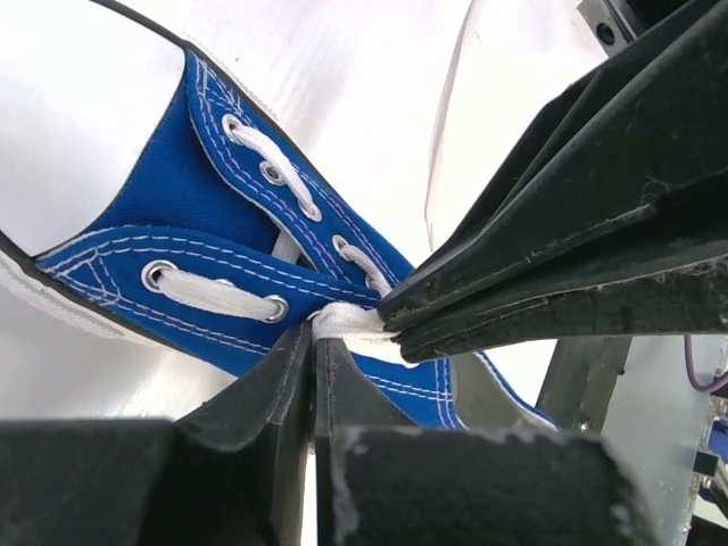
Which way, and how far, should the hand shift sideways to be centered on the shoe located at <83, 150>? A rough figure will do. Left by 5 cm.
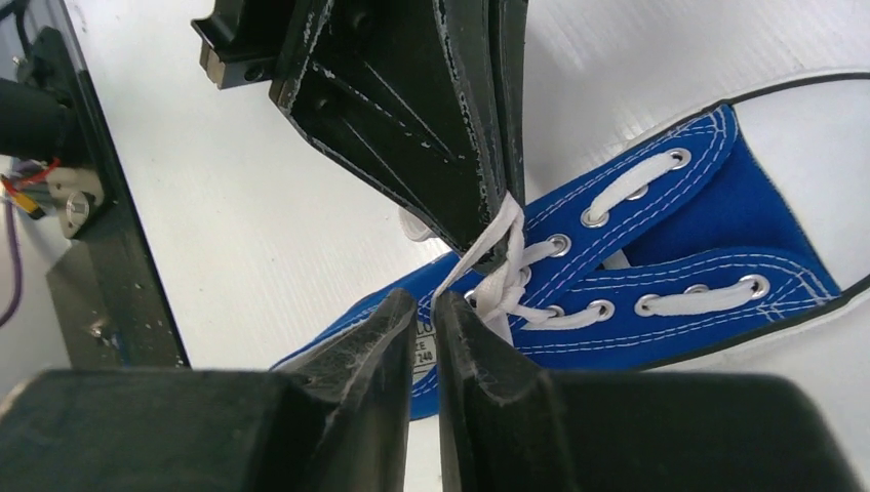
Which way, and how far, should the hand shift sideways to be centered on the shoe located at <696, 248>? A rough figure will do. Right by 9 cm.
